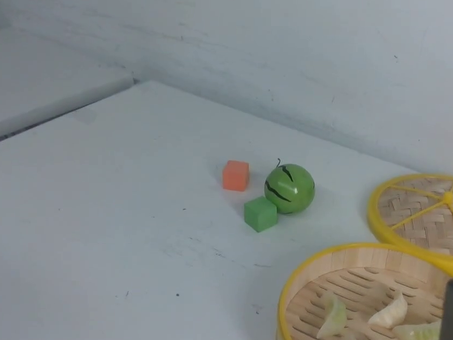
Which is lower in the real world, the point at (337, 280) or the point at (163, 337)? The point at (163, 337) is lower.
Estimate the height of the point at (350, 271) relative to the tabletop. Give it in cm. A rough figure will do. It's 4 cm up.
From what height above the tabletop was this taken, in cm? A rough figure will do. It's 46 cm up.
